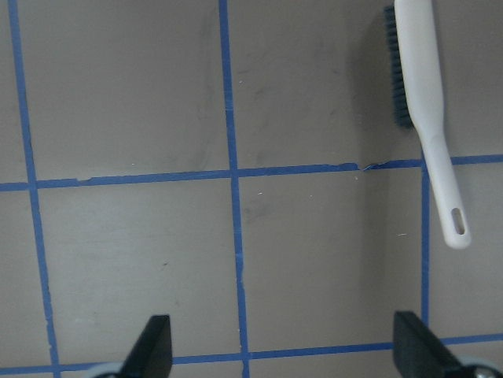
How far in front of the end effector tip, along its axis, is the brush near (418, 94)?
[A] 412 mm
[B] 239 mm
[B] 239 mm
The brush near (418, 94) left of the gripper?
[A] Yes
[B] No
[B] No
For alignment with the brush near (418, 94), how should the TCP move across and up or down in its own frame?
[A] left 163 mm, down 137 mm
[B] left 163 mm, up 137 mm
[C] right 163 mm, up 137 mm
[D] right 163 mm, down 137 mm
[C] right 163 mm, up 137 mm
